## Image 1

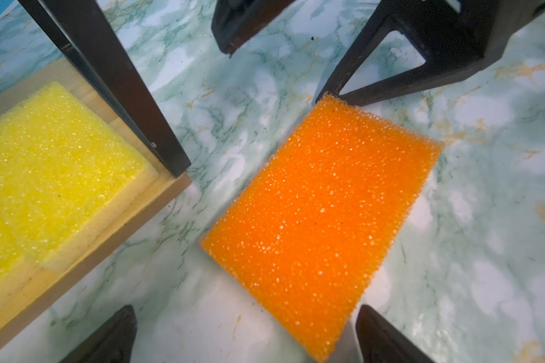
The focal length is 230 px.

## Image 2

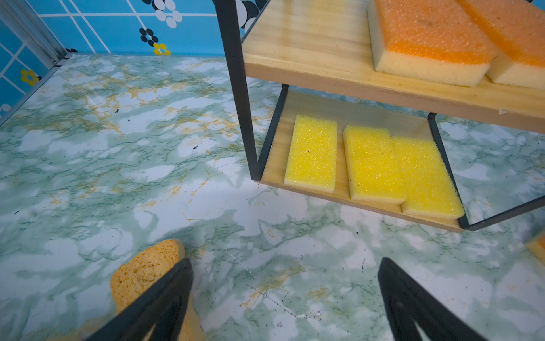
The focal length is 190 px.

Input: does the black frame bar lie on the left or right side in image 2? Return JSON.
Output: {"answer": "right"}
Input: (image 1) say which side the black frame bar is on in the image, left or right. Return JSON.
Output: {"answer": "left"}
